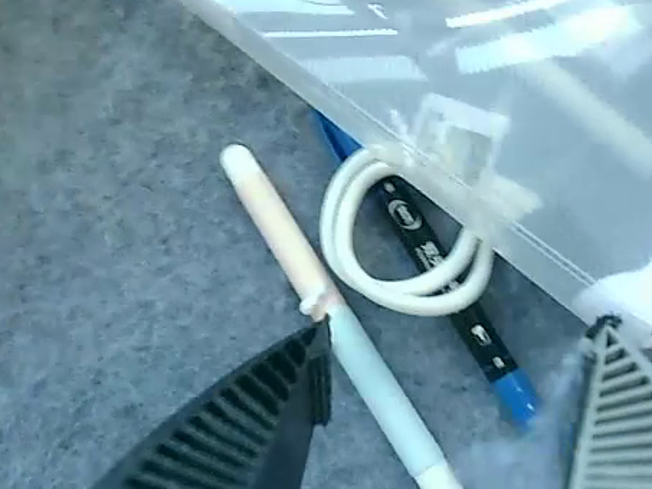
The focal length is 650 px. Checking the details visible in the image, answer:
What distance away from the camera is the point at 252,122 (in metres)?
0.242

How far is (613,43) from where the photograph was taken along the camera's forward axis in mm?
193

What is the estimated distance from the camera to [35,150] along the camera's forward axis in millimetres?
270

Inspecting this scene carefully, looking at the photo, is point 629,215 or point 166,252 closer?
point 629,215

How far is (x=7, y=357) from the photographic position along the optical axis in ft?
0.842

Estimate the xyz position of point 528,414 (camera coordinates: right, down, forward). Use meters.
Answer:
(0.059, 0.050, 0.190)

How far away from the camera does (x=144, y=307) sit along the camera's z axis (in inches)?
9.55

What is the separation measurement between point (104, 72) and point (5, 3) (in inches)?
2.61

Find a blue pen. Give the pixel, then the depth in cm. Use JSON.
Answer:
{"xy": [467, 327], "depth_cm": 19.7}

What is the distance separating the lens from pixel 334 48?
0.737 feet

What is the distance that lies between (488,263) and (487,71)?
0.061 m

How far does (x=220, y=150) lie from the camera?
24.4cm

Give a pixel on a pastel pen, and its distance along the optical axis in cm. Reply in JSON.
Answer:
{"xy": [387, 400], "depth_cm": 20.0}

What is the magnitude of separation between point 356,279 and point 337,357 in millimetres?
28

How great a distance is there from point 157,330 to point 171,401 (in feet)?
0.086

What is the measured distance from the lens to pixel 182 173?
0.248 metres

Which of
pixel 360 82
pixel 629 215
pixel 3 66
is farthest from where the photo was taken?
pixel 3 66

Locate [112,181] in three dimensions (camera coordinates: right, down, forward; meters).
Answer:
(-0.082, -0.024, 0.257)

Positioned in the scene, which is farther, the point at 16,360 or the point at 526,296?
the point at 16,360
